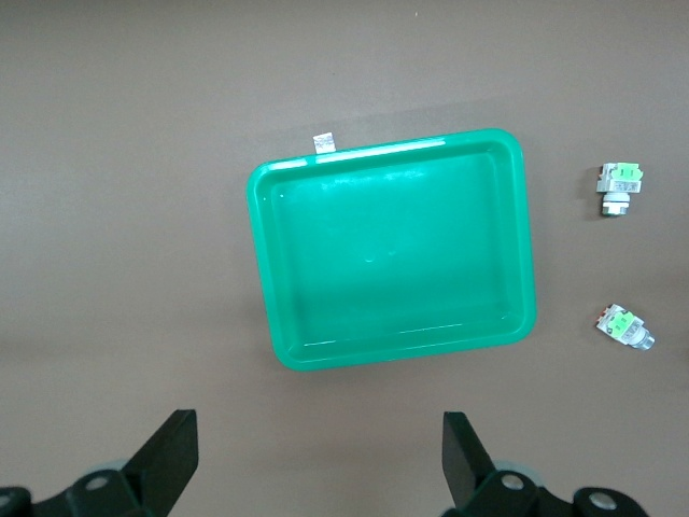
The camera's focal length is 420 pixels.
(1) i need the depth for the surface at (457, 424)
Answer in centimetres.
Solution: 13.7 cm.
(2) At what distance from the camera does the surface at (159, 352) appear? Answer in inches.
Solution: Roughly 22.3 in from the viewpoint.
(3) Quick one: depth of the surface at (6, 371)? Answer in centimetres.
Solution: Estimated at 57.5 cm.
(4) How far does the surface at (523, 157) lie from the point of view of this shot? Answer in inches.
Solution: I'd estimate 20.2 in.
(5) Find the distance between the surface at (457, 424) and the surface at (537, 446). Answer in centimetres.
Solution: They're about 53.8 cm apart.
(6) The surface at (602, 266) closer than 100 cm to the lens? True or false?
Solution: True.
